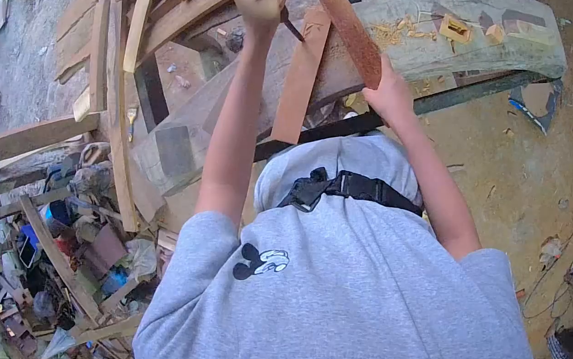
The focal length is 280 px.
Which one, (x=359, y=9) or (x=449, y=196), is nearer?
(x=449, y=196)

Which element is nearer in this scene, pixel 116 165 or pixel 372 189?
pixel 372 189

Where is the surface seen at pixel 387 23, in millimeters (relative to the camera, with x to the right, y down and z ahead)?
(188, -285, 438)

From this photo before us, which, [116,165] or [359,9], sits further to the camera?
[116,165]

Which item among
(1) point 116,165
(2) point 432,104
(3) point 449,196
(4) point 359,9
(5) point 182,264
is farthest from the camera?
(1) point 116,165

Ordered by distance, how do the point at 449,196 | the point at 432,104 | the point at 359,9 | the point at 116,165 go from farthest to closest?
the point at 116,165 → the point at 432,104 → the point at 359,9 → the point at 449,196

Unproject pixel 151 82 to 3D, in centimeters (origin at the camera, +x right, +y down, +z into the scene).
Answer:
(-35.7, -24.7, 64.6)

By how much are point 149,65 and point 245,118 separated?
0.483m

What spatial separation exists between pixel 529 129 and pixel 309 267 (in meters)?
1.574

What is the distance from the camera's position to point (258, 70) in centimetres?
33.1

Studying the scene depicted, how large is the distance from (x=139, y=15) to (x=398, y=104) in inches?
23.84

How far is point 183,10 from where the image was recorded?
1.746ft

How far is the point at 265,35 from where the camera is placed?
1.013 feet

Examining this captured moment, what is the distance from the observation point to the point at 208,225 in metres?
0.290

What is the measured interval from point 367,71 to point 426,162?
0.179 m

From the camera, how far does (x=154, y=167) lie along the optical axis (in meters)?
0.584

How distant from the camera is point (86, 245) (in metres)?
1.366

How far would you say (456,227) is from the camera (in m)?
0.325

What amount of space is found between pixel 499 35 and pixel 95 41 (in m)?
0.978

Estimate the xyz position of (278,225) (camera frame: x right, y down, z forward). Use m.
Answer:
(-0.008, 0.050, 0.304)

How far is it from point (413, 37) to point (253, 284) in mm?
485

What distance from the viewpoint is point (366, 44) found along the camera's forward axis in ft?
1.347

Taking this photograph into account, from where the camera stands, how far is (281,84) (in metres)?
0.493
